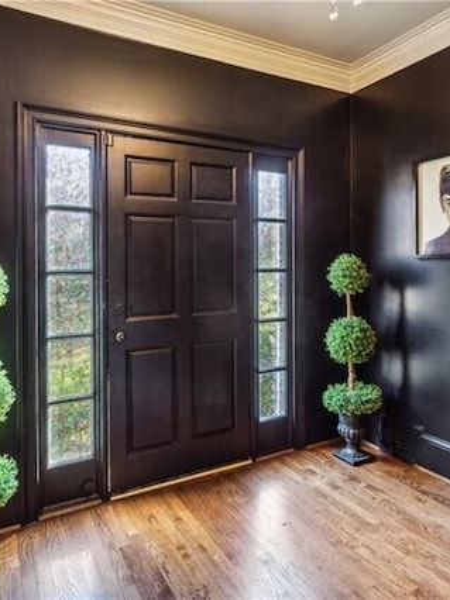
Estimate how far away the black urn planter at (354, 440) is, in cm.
312.5
